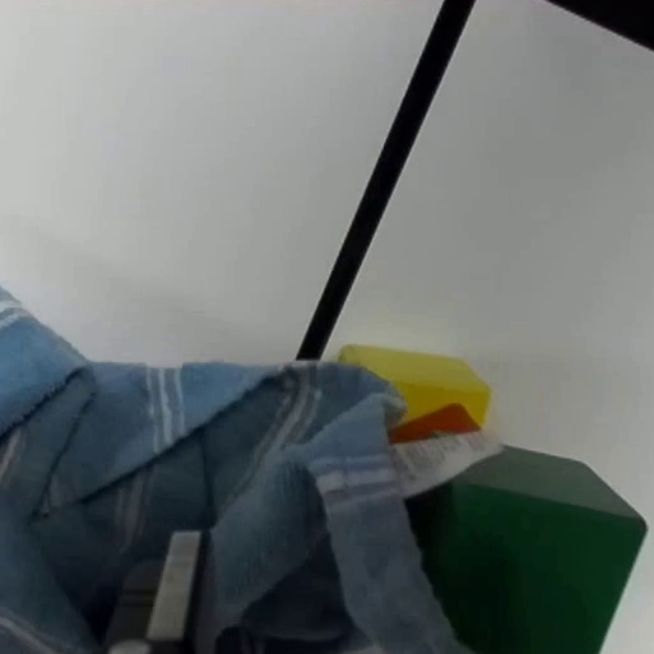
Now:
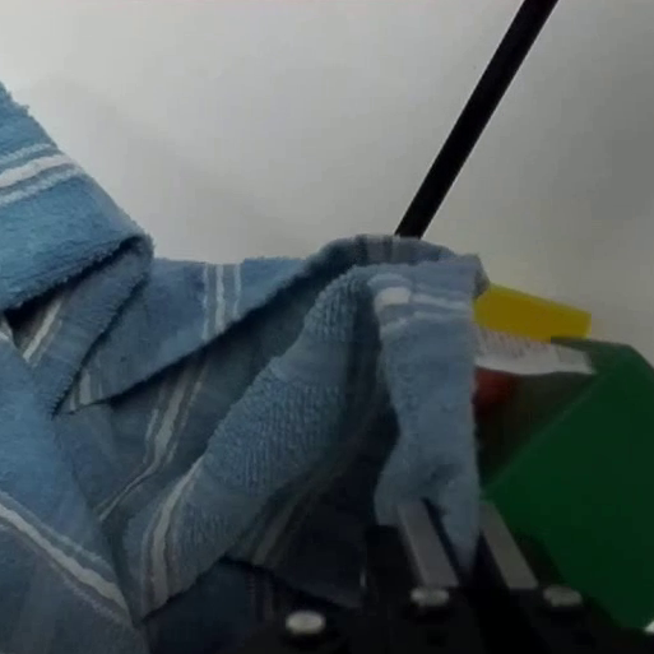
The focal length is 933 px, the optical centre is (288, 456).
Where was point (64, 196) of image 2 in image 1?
[9, 342]
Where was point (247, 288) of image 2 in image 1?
[189, 399]
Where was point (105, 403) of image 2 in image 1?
[74, 503]
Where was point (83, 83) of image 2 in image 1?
[11, 215]
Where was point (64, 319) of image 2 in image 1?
[26, 441]
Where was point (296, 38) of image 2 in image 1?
[200, 151]
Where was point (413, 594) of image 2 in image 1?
on the gripper
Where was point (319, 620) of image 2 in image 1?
on the gripper
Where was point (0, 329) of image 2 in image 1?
out of view
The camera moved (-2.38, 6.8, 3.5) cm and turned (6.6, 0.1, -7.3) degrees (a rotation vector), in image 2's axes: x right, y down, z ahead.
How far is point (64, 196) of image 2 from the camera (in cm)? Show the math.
Same point in image 1: (9, 342)
Lens distortion: small
Without the rotation = (9, 342) rotated by (-6.6, -0.1, 7.3) degrees = (20, 415)
Disparity in y = 415 - 196 = 219 px
Pixels from centre = 415 - 456 = -41 px
Depth = (focal length * move down - pixels from centre * move ahead) / disparity = (933 * 6.8 - (-41) * 3.5) / 219 = (6344.4 - (-143.5)) / 219 = 6487.9 / 219 = 29.6 cm
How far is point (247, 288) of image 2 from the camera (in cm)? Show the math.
Same point in image 1: (189, 399)
Lens distortion: small
Without the rotation = (189, 399) rotated by (-6.6, -0.1, 7.3) degrees = (189, 494)
Disparity in y = 494 - 288 = 206 px
Pixels from centre = 494 - 456 = 38 px
Depth = (focal length * move down - pixels from centre * move ahead) / disparity = (933 * 6.8 - 38 * 3.5) / 206 = (6344.4 - 133) / 206 = 6211.4 / 206 = 30.2 cm
